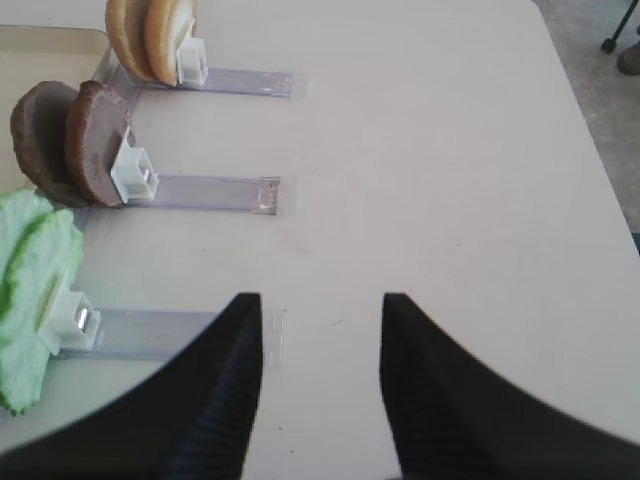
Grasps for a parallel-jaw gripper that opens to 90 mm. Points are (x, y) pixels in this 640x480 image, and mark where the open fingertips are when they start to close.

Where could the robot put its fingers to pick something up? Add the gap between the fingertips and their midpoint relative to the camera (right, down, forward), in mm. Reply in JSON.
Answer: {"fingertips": [[56, 126], [138, 136]], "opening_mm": 60, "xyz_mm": [-162, -67, 354]}

